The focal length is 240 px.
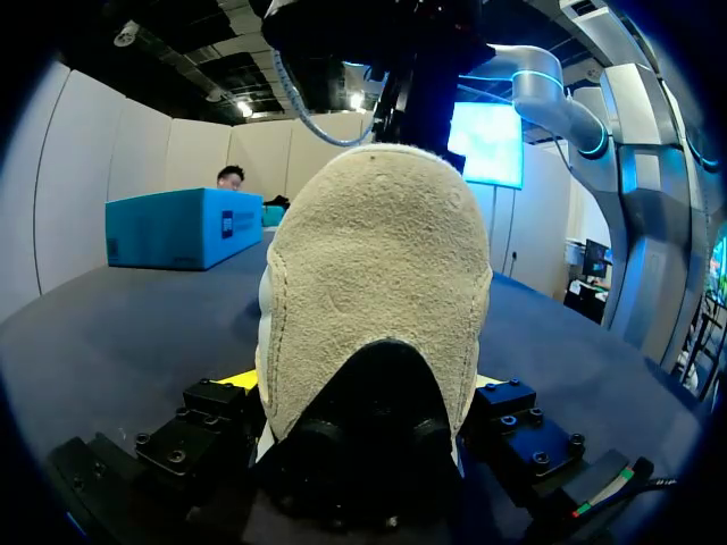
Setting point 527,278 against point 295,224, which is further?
point 527,278

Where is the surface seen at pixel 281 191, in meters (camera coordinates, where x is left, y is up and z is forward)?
(0.847, 0.915, 2.326)

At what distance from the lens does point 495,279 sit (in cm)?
46.0

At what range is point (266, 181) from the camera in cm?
231.7

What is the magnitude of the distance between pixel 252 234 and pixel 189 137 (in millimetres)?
2321

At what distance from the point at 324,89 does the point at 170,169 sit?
3.721 metres

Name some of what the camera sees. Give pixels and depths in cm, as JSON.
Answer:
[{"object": "shoe", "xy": [375, 285], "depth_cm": 5.9}]

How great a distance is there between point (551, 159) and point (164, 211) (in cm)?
318.7

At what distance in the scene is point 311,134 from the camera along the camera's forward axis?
214.0cm

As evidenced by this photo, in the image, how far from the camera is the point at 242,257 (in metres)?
0.469

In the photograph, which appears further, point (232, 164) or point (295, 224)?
point (232, 164)

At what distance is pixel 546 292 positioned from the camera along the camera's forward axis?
221.4 cm

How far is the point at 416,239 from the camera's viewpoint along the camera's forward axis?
61mm

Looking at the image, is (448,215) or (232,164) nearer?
(448,215)

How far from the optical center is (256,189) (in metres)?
2.342

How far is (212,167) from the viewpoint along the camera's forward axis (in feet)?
7.053

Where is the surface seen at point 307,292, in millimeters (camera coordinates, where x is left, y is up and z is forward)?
(14, -4, 61)

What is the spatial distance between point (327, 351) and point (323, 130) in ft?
8.462
